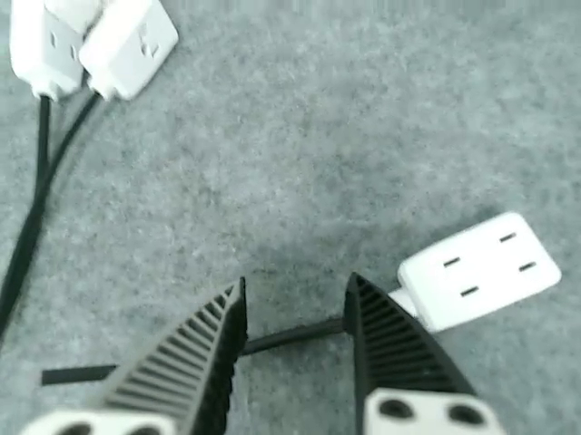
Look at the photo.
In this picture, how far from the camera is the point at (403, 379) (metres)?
0.09 meters

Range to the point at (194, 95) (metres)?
0.22 meters

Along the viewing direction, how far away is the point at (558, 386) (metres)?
0.15 meters

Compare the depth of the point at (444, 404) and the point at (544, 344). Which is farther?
the point at (544, 344)

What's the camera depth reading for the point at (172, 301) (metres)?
0.18 meters

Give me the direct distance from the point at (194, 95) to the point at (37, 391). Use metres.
0.16 meters

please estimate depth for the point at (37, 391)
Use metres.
0.17 meters

